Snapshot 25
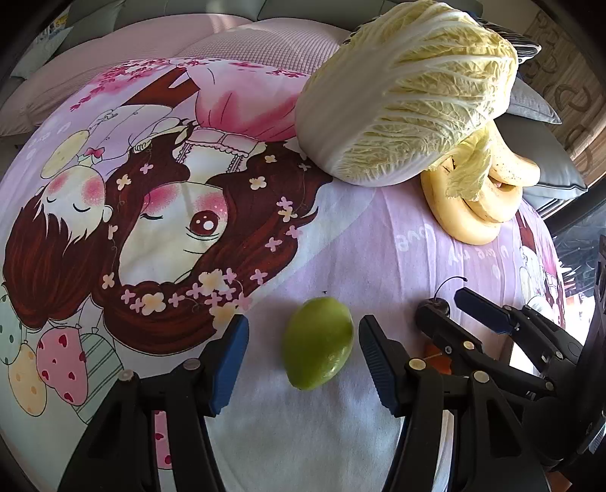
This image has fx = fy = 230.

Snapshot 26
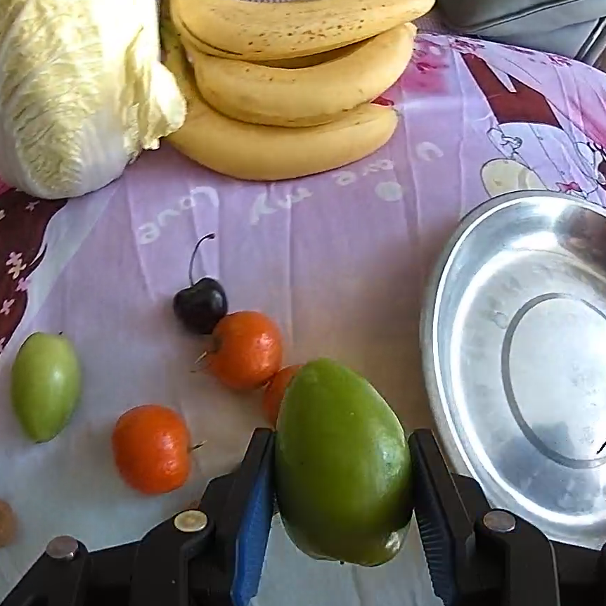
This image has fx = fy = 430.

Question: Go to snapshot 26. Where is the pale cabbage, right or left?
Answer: left

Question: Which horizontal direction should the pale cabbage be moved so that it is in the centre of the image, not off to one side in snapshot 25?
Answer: left

